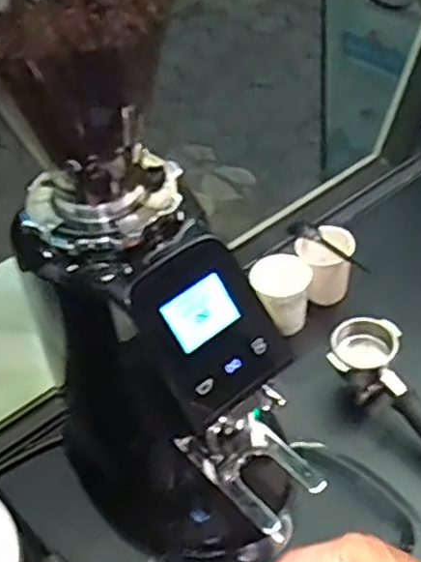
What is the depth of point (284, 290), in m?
0.778
